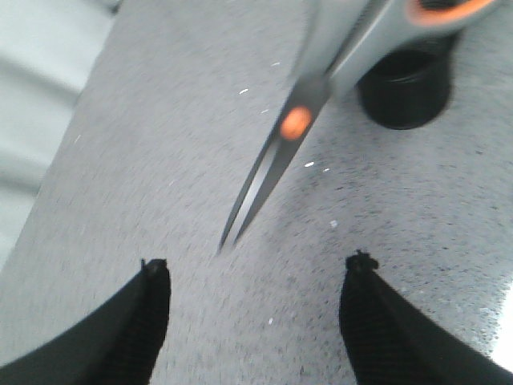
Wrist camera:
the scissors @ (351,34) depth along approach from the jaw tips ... 5.5 centimeters.
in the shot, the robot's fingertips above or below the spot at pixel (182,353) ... Above.
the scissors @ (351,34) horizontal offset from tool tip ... Right 3.5 centimeters.
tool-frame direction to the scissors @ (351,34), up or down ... Up.
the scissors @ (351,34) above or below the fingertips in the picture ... Above.
